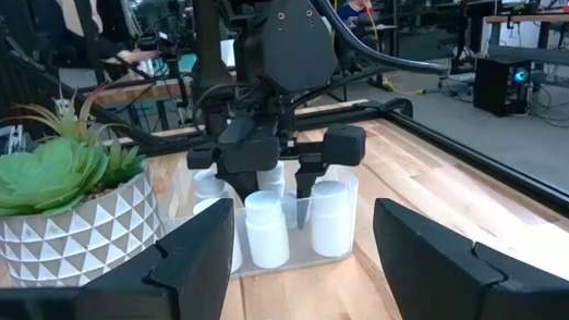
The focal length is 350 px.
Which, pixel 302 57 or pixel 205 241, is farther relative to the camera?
pixel 302 57

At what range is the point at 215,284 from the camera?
0.086m

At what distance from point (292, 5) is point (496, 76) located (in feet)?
11.753

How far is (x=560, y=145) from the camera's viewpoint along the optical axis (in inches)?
103.85

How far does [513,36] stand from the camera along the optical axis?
350.1 centimetres

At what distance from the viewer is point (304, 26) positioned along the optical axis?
0.901 ft

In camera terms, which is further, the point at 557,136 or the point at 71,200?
the point at 557,136

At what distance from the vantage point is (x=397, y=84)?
15.371 feet

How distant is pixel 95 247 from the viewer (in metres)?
0.279

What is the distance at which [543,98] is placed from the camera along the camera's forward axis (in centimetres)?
343.4

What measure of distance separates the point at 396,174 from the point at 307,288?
0.889ft

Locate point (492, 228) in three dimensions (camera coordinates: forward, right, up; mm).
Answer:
(398, 232, -76)

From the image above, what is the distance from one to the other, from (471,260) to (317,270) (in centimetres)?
30.4

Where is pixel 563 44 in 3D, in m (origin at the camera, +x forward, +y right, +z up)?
(3.111, 2.439, 1.017)

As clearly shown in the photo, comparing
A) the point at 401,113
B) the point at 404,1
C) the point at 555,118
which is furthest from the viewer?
the point at 404,1

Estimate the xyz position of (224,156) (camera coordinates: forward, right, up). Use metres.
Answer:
(0.313, -0.054, 0.003)

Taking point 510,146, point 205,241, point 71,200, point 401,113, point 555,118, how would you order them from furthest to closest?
1. point 555,118
2. point 510,146
3. point 401,113
4. point 71,200
5. point 205,241

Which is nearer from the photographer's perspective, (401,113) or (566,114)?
(401,113)

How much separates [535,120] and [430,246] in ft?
12.301

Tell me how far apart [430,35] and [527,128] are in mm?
2169

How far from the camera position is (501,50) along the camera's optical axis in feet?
11.214

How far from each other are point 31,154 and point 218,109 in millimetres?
452

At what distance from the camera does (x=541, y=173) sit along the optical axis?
90.38 inches
